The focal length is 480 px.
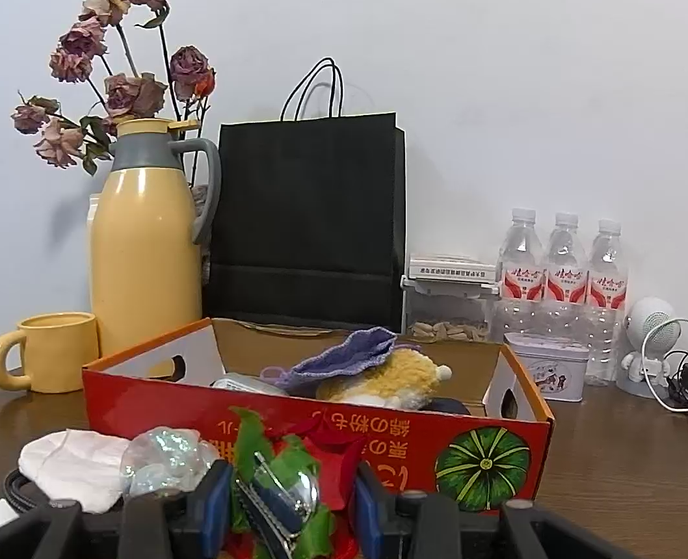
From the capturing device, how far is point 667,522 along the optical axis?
254mm

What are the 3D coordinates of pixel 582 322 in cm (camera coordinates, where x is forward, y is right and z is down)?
(59.3, 32.1, 4.6)

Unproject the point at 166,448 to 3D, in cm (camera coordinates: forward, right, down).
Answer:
(22.7, -9.2, 8.6)

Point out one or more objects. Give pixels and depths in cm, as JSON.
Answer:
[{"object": "red cardboard box", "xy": [417, 438], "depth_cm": 27.1}]

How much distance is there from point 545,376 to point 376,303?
224 mm

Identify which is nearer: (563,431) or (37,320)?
(563,431)

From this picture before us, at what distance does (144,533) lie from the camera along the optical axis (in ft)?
0.225

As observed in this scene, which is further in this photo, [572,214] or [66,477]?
[572,214]

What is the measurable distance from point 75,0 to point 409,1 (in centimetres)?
70.3

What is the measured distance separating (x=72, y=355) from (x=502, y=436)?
0.437m

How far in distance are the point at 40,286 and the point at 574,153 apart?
3.334 ft

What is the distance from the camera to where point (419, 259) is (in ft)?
1.744

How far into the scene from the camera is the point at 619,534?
0.247 meters

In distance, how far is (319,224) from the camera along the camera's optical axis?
0.611 metres

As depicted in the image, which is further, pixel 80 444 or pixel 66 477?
pixel 80 444

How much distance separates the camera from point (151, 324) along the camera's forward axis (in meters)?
0.519

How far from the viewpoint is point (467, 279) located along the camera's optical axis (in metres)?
0.520

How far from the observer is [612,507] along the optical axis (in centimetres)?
28.1
